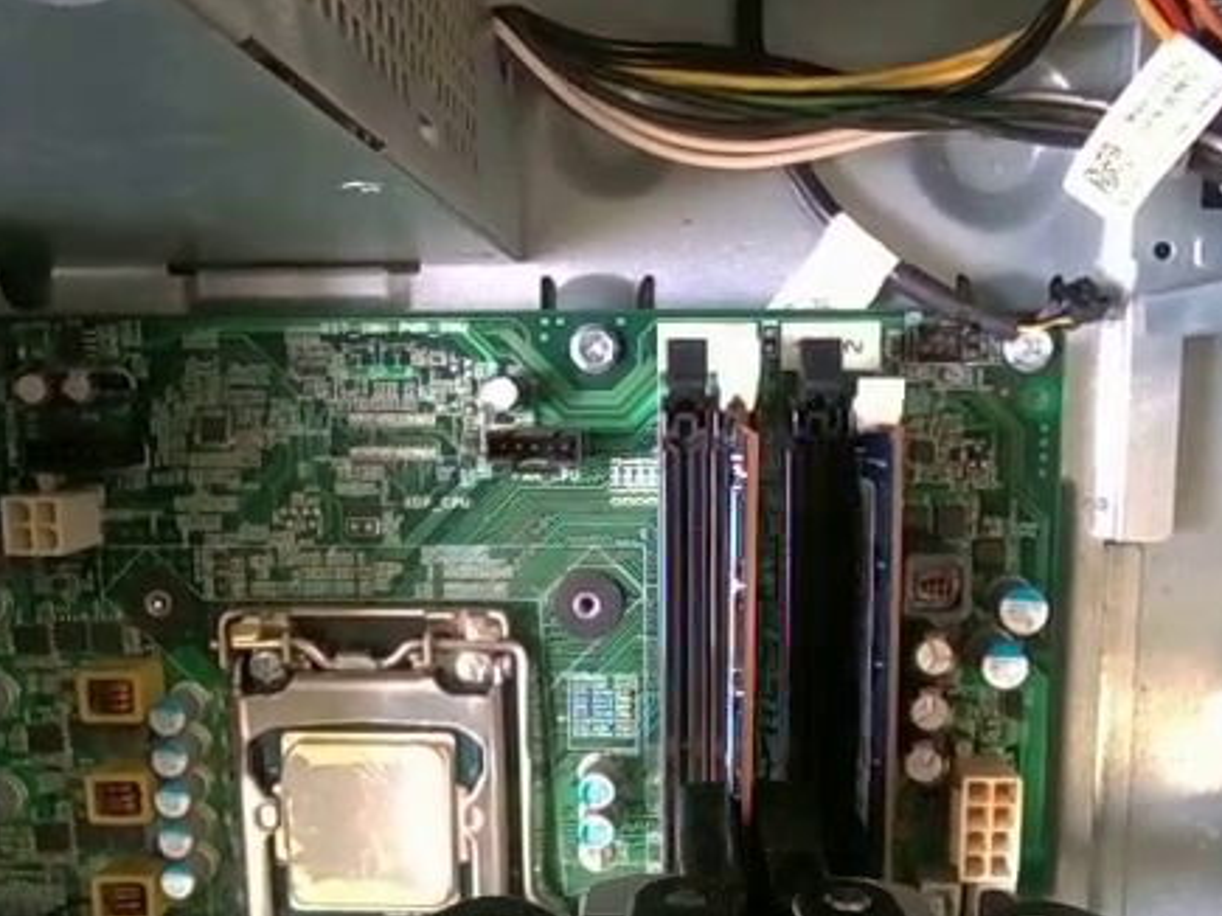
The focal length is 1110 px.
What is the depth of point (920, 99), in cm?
18.0
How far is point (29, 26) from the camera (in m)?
0.065
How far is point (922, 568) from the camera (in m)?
0.182
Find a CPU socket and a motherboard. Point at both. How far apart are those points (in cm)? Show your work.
CPU socket: at (380, 715), depth ≈ 19.0 cm
Motherboard: at (203, 650), depth ≈ 19.3 cm
Gap across the image ≈ 3.4 cm
Depth gap = 19.3 - 19.0 = 0.3 cm
Distance = sqrt(gap across the image^2 + depth gap^2) = sqrt(3.4^2 + 0.3^2) = 3.4 cm
